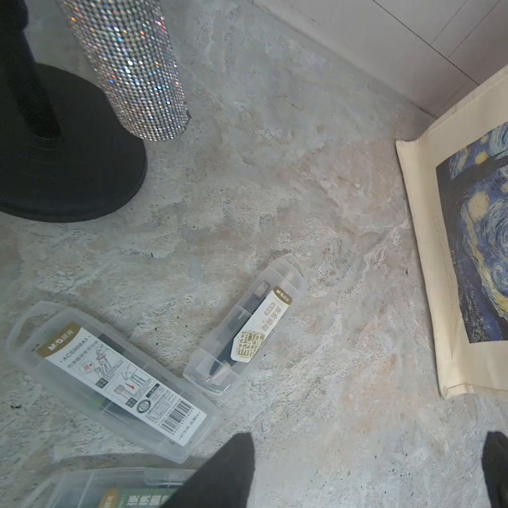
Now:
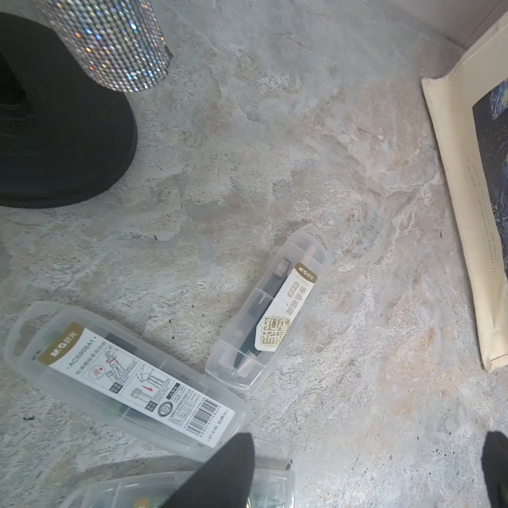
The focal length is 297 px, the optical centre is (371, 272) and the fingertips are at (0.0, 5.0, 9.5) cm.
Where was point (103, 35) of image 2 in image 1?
[143, 101]
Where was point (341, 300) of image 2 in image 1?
[312, 322]
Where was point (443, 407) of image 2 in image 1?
[401, 429]
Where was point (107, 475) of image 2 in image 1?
[80, 466]
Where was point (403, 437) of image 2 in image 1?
[362, 454]
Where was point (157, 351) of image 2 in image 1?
[142, 354]
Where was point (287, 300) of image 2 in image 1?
[263, 318]
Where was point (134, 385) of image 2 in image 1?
[118, 382]
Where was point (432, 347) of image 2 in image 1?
[394, 372]
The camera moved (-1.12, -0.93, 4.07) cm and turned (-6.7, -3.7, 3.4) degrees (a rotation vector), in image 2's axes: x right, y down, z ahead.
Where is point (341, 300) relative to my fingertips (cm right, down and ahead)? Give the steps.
Same point in image 1: (312, 322)
Lens distortion: small, but non-square pixels can throw off triangulation
Depth by eye ≈ 28.0 cm
Right of the camera ≈ -2.8 cm
Down from the camera ≈ 2.4 cm
From the fingertips = (right, down, depth) − fingertips = (-2.8, 2.4, 28.0) − (0.0, 5.0, 9.5) = (-2.8, -2.6, 18.5) cm
Between the fingers? no
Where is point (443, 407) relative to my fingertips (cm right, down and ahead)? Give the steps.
Same point in image 1: (401, 429)
Lens distortion: small, but non-square pixels can throw off triangulation
Depth by eye ≈ 32.0 cm
Right of the camera ≈ 7.8 cm
Down from the camera ≈ 13.6 cm
From the fingertips = (right, down, depth) − fingertips = (7.8, 13.6, 32.0) − (0.0, 5.0, 9.5) = (7.8, 8.6, 22.5) cm
Between the fingers? no
